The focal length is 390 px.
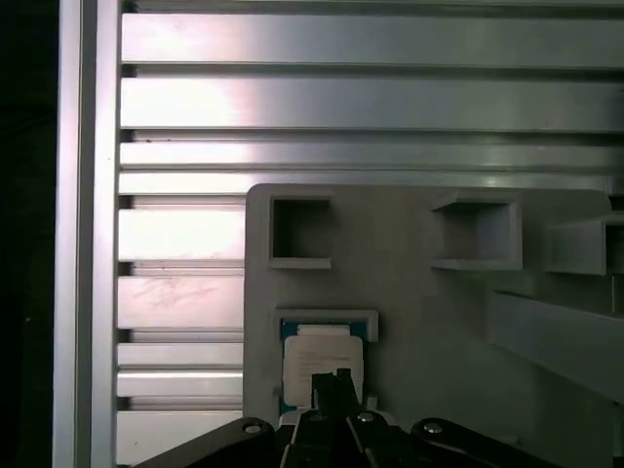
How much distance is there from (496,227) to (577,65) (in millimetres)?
127

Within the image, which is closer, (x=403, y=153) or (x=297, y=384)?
(x=297, y=384)

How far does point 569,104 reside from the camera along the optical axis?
0.777 feet

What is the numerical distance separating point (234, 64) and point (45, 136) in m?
1.078

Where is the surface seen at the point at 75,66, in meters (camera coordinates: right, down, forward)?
(-0.141, -0.103, 0.230)

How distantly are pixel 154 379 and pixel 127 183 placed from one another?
0.386 ft

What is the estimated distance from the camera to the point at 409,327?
0.736 ft

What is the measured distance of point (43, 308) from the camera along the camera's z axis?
3.436 feet

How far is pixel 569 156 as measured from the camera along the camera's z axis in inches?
9.31

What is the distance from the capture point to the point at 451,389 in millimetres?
224

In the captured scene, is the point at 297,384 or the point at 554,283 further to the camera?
the point at 554,283

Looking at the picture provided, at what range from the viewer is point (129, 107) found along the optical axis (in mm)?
231

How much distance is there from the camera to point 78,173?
9.03 inches

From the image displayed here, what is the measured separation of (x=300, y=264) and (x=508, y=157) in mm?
149

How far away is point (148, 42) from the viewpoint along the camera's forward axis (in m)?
0.232

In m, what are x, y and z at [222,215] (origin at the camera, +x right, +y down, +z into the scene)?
(-0.052, -0.013, 0.231)

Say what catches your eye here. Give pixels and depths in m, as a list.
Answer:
- cpu [322,359]: 0.207 m
